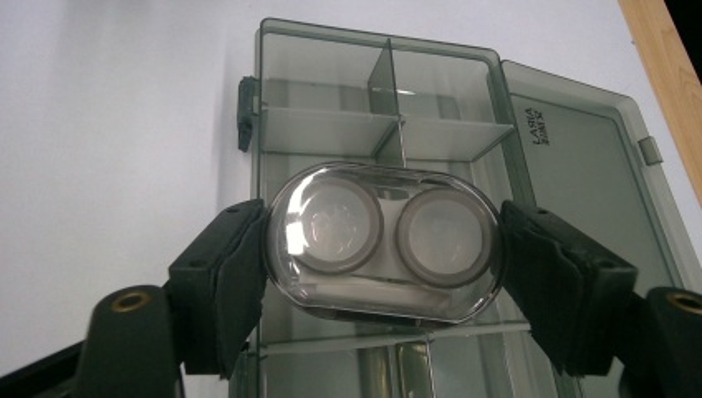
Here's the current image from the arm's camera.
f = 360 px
Ranking the small oval case at (384,241) and pixel (338,375) by distance from the camera, which comes out farther?
pixel (338,375)
Please compute the straight-line distance between pixel (575,277) and the small oval case at (384,241). Answer in cm. Leave out the unit.
3.9
Between pixel (310,176) and pixel (78,136), which is at greater depth?
pixel (78,136)
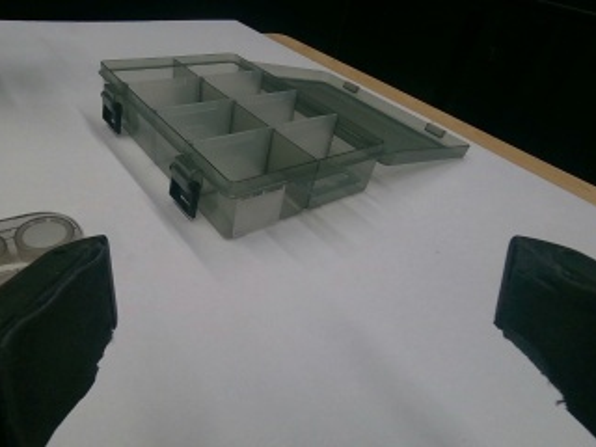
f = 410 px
Ranking the box at (250,140) and pixel (216,304) by distance from the camera, which comes out farther?
box at (250,140)
Please compute the straight-line distance between pixel (419,47) and the box at (250,140). Answer in cm. Leave out the unit.
142.8
Between pixel (392,272) and pixel (181,310), which is at greater depth?
pixel (392,272)
